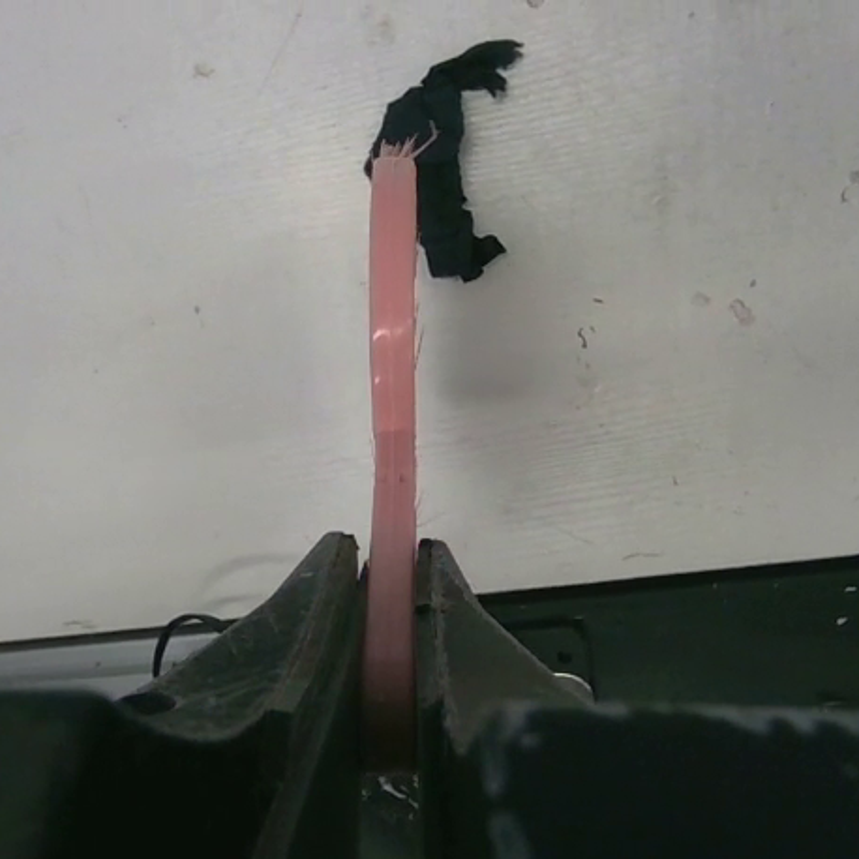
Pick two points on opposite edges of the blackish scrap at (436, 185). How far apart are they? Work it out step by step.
Physical size ≈ 8.1 cm
Opposite edges: (429, 273), (448, 60)
Apparent size = √((448 − 429)² + (273 − 60)²) = 214 px
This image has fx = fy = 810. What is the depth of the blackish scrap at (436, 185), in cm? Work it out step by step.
Depth = focal length × physical size / apparent size = 810 × 8.1 / 214 = 30.7 cm
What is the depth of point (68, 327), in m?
0.38
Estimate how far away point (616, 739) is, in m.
0.03
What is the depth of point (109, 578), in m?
0.41
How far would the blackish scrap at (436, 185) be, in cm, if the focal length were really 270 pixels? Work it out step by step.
Depth = focal length × physical size / apparent size = 270 × 8.1 / 214 = 10.2 cm
